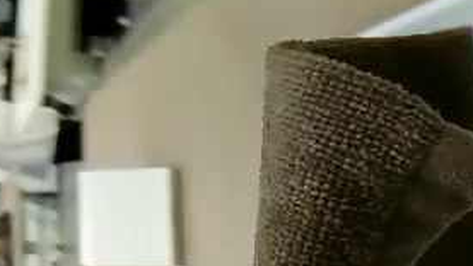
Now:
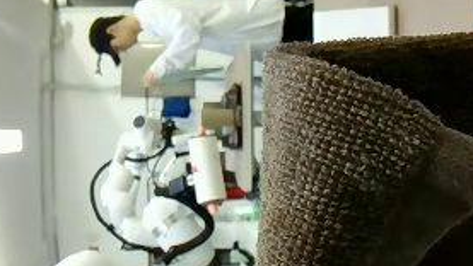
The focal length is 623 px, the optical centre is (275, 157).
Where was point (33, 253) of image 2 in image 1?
out of view
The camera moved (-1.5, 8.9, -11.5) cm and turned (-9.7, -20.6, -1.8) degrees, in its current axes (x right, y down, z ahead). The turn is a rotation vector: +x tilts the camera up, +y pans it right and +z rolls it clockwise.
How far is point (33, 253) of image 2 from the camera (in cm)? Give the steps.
In image 1: out of view, so can't triangulate
Depth by eye ≈ 510.0 cm
